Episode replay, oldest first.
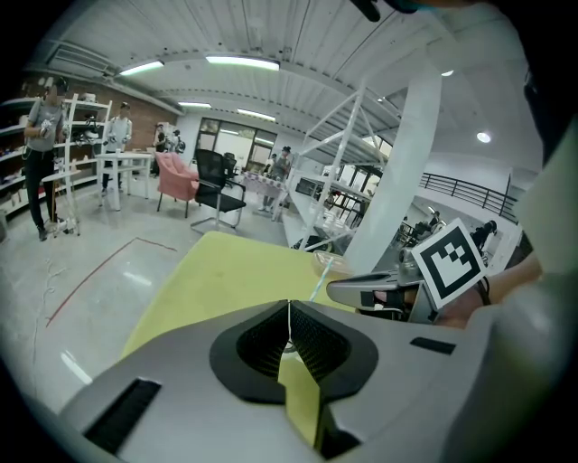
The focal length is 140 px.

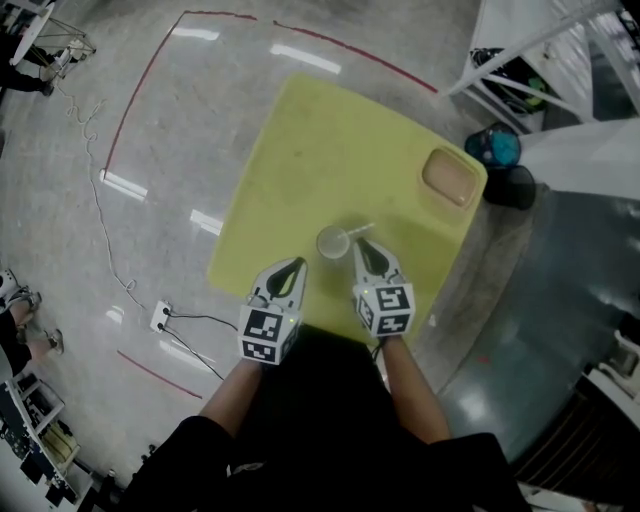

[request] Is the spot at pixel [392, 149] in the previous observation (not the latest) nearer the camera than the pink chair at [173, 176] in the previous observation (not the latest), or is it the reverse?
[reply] spot at pixel [392, 149] in the previous observation (not the latest)
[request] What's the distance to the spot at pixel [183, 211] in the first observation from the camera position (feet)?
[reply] 6.1
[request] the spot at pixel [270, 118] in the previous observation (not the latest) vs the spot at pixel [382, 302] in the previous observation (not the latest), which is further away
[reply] spot at pixel [270, 118] in the previous observation (not the latest)
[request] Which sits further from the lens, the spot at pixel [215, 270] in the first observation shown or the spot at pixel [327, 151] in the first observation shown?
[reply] spot at pixel [327, 151] in the first observation shown
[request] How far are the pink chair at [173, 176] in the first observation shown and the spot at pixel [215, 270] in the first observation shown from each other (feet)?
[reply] 6.3
